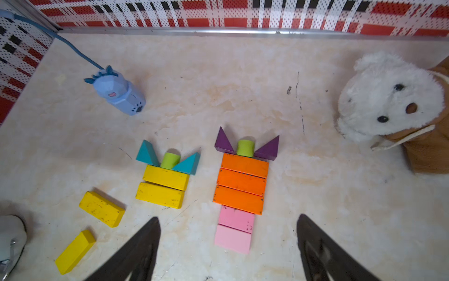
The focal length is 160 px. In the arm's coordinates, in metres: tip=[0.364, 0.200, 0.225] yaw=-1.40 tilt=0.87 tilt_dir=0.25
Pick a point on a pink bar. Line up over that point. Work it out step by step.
Pink bar: at (236, 219)
Going straight down, the gripper lands at: (236, 217)
Offset right in the image ~ -0.001 m
Offset up in the image ~ -0.003 m
Image right, in the arm's axes = (cos(yaw), sin(yaw)) = (cos(-1.40), sin(-1.40)) = (0.170, -0.985)
Image up, in the arm's axes = (-sin(yaw), cos(yaw)) = (0.985, 0.170)
Move = offset right * image right + offset up * image up = -0.001 * (0.170, -0.985) + (-0.003) * (0.985, 0.170) = (-0.003, 0.000) m
Target = tip + move = (0.364, 0.200) + (-0.003, 0.000) = (0.361, 0.200) m
Distance to move = sqrt((-0.003)**2 + 0.000**2) = 0.003 m
Lined up before moving (within 0.02 m)? 0.003 < 0.02, so yes
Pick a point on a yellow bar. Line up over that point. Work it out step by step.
Yellow bar: at (161, 195)
Going straight down, the gripper lands at: (236, 217)
Offset right in the image ~ -0.142 m
Offset up in the image ~ 0.034 m
Image right, in the arm's axes = (cos(yaw), sin(yaw)) = (cos(-1.40), sin(-1.40)) = (0.170, -0.985)
Image up, in the arm's axes = (-sin(yaw), cos(yaw)) = (0.985, 0.170)
Move = offset right * image right + offset up * image up = -0.142 * (0.170, -0.985) + 0.034 * (0.985, 0.170) = (0.009, 0.146) m
Target = tip + move = (0.364, 0.200) + (0.009, 0.146) = (0.373, 0.346) m
Distance to move = sqrt(0.009**2 + 0.146**2) = 0.146 m
Lined up before moving (within 0.02 m)? 0.146 >= 0.02, so no
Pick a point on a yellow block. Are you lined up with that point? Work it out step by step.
Yellow block: at (74, 253)
Going straight down, the gripper lands at: (236, 217)
Offset right in the image ~ -0.297 m
Offset up in the image ~ -0.058 m
Image right, in the arm's axes = (cos(yaw), sin(yaw)) = (cos(-1.40), sin(-1.40)) = (0.170, -0.985)
Image up, in the arm's axes = (-sin(yaw), cos(yaw)) = (0.985, 0.170)
Move = offset right * image right + offset up * image up = -0.297 * (0.170, -0.985) + (-0.058) * (0.985, 0.170) = (-0.108, 0.283) m
Target = tip + move = (0.364, 0.200) + (-0.108, 0.283) = (0.256, 0.483) m
Distance to move = sqrt((-0.108)**2 + 0.283**2) = 0.303 m
Lined up (within 0.02 m)? 0.303 >= 0.02, so no
